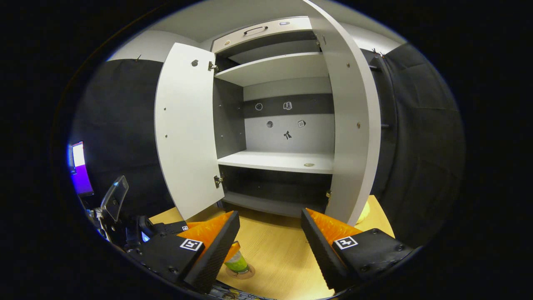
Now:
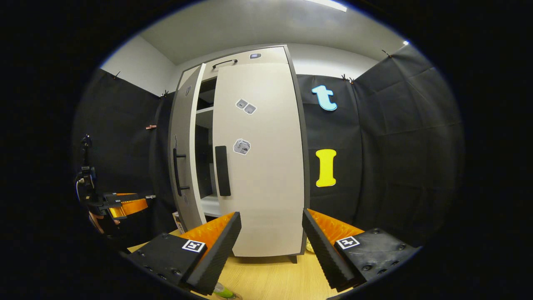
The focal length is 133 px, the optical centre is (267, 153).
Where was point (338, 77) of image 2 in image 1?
[369, 50]
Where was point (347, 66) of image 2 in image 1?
[376, 41]
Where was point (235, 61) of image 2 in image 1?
[266, 27]
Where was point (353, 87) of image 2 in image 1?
[385, 61]
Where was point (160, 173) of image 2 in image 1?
hidden
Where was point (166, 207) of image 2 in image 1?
hidden
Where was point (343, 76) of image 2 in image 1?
[373, 50]
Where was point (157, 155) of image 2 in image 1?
hidden
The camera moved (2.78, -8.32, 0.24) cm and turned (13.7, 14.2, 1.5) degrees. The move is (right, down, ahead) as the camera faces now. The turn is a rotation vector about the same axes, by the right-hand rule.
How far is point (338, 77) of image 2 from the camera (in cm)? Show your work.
Same point in image 1: (369, 50)
Lens distortion: too large to triangulate
Depth by eye ≈ 110.4 cm
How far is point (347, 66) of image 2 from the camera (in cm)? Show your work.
Same point in image 1: (376, 41)
Lens distortion: too large to triangulate
Depth by eye ≈ 112.1 cm
